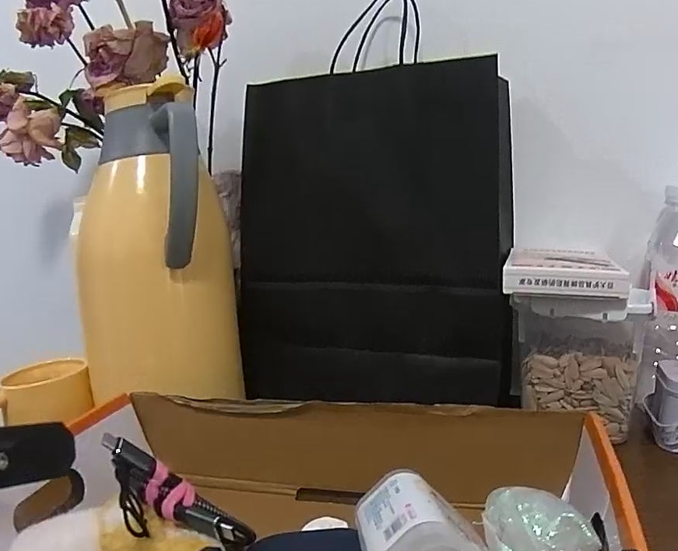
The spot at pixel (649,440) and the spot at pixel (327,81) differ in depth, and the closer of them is the spot at pixel (649,440).
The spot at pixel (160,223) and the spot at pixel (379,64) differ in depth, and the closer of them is the spot at pixel (160,223).
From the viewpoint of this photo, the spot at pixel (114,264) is 44 cm away.
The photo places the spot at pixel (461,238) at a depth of 48 cm.
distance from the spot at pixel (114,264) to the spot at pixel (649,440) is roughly 47 cm
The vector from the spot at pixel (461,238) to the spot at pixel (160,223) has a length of 24 cm.
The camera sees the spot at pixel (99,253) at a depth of 44 cm.
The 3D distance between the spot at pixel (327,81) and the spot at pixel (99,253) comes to 25 cm.
